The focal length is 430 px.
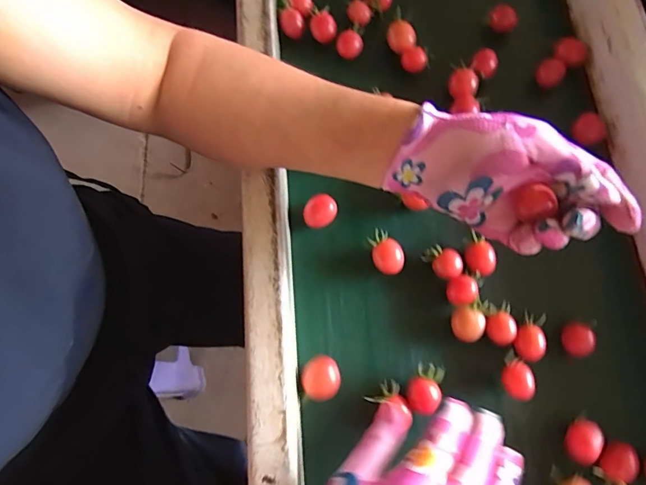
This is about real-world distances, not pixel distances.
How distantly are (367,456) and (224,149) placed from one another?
9.47 inches

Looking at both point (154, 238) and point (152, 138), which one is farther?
point (152, 138)

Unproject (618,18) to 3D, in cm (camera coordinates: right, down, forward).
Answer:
(27.0, -20.5, 39.6)

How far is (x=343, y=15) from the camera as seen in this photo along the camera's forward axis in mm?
453

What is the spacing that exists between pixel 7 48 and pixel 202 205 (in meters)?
0.762

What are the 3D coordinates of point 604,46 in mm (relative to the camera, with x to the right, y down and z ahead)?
(264, -184, 407)

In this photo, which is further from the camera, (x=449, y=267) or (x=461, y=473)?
(x=449, y=267)

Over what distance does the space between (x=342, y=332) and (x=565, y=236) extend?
195mm

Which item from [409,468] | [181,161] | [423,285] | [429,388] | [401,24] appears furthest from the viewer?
[181,161]

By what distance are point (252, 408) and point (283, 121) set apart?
20.5 cm

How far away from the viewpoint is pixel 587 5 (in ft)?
1.414

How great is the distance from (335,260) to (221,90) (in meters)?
0.174

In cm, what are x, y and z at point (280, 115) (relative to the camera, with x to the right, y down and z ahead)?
(-3.0, -9.1, 30.8)

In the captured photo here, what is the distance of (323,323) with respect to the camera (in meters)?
0.390

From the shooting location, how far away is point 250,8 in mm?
410

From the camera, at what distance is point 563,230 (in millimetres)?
269

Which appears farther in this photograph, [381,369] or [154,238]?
[154,238]

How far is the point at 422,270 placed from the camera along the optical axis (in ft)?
1.264

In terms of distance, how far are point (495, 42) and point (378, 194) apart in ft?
0.721

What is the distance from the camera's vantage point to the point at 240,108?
1.036 feet

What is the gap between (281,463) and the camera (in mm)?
295

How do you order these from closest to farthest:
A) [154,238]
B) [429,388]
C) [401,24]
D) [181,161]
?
[429,388] < [401,24] < [154,238] < [181,161]

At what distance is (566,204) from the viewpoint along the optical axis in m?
0.284
